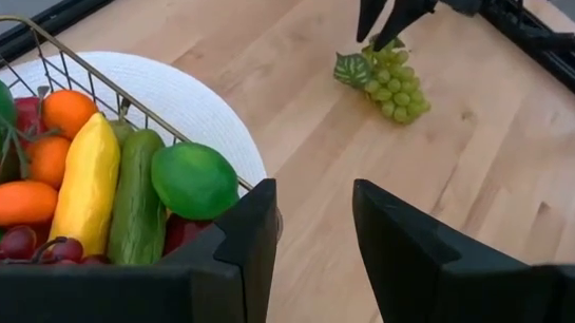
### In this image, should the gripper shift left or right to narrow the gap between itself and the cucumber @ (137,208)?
left

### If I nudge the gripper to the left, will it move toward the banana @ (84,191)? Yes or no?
yes

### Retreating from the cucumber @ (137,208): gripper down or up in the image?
up

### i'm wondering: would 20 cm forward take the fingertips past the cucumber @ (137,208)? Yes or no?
yes

